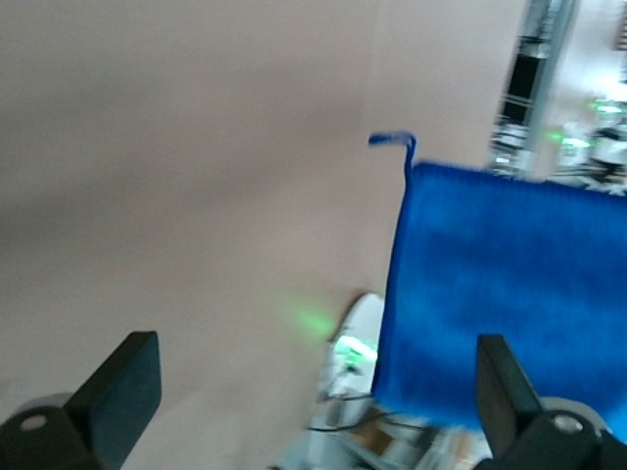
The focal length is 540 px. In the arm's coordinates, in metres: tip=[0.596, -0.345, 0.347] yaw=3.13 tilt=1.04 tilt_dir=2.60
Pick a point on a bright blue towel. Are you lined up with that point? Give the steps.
Bright blue towel: pixel (558, 268)
Going straight down, the gripper lands: left of the picture
Error right in the picture: about 0.124 m
Error up in the picture: about -0.033 m
Picture right, in the arm's axes = (cos(yaw), sin(yaw)) = (cos(3.13), sin(3.13)) = (-1.000, 0.012)
Picture up, in the arm's axes = (-sin(yaw), cos(yaw)) = (-0.012, -1.000)
Move = error right * picture right + error up * picture up = 0.124 * (-1.000, 0.012) + (-0.033) * (-0.012, -1.000) = (-0.124, 0.034) m
Goal = tip + move = (0.596, -0.345) + (-0.124, 0.034) = (0.472, -0.311) m
Distance to move = sqrt((-0.124)^2 + 0.034^2) = 0.129 m
Lined up (within 0.02 m)? 0.129 >= 0.02, so no
